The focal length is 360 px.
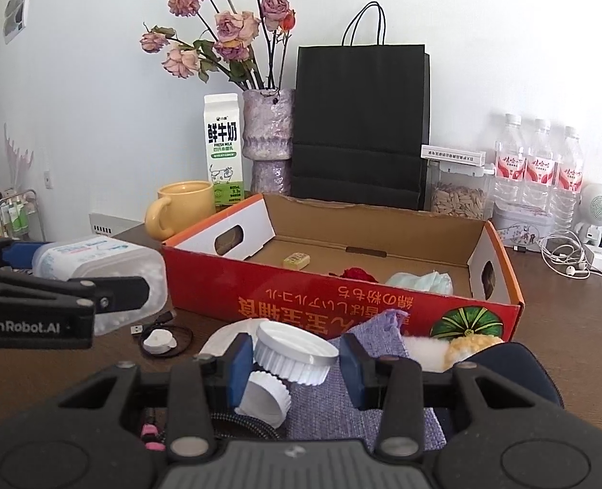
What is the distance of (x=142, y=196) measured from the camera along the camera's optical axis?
1098 millimetres

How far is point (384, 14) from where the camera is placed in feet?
1.944

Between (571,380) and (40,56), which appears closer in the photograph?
(571,380)

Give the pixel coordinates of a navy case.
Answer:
(512,372)

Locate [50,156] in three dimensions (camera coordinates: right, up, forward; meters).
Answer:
(-1.157, 0.422, 1.326)

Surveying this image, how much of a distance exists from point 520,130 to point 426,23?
10.93 inches

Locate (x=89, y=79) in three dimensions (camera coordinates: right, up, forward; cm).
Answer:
(-78.1, 62.2, 106.0)

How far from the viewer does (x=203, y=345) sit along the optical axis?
0.304 meters

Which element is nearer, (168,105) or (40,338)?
(40,338)

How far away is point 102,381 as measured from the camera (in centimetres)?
7.5

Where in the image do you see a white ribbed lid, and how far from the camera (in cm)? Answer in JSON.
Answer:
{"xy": [296, 355], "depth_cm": 13.1}

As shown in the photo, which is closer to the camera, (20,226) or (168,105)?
(168,105)

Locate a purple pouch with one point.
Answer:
[373,343]

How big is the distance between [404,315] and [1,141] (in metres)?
2.488

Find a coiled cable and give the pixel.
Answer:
[190,340]

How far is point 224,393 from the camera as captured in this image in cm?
8.7

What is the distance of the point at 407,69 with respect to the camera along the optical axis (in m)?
0.542

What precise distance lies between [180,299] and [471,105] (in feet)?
2.039

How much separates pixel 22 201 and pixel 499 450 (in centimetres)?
195.0

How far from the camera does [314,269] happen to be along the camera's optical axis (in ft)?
1.488

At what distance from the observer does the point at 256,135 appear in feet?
2.287
